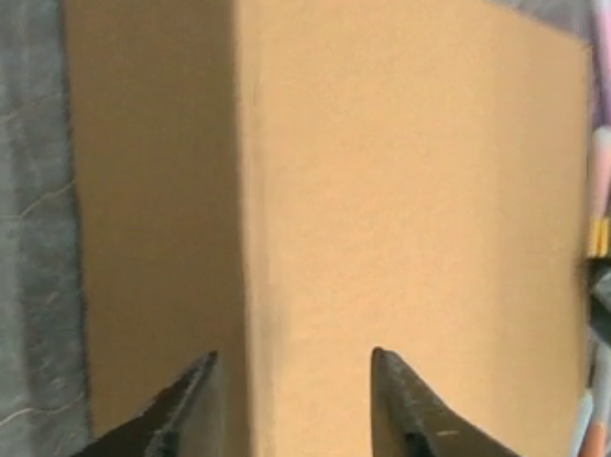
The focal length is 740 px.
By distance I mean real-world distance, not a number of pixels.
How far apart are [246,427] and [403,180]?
90 millimetres

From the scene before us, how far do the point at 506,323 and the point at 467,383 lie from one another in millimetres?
39

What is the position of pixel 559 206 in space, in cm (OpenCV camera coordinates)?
(11.5, -0.9, 33.5)

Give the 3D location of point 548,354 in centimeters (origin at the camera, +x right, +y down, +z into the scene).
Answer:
(11.0, 5.8, 33.1)

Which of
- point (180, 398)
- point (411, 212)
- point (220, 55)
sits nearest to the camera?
point (180, 398)

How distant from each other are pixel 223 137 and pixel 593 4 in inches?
19.66

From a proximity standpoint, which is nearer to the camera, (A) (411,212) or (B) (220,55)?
(B) (220,55)

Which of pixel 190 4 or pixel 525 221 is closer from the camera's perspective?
pixel 190 4

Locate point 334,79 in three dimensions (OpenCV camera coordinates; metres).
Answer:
(0.007, -0.037, 0.186)

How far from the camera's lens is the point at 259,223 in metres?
0.165

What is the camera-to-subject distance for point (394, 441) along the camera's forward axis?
0.106m

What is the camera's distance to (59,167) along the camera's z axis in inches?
7.65

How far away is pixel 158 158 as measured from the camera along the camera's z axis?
17.5 centimetres

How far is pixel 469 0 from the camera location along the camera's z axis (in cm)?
25.0

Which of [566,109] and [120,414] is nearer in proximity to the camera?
[120,414]

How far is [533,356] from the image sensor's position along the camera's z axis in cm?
31.4

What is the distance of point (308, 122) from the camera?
6.97 inches

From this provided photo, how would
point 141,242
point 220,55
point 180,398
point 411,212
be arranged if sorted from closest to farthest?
point 180,398, point 220,55, point 141,242, point 411,212

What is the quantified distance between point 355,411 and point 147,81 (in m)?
0.101

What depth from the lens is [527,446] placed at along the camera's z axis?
31.9cm

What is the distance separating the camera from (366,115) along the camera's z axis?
19.9 centimetres

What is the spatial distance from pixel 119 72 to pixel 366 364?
100mm
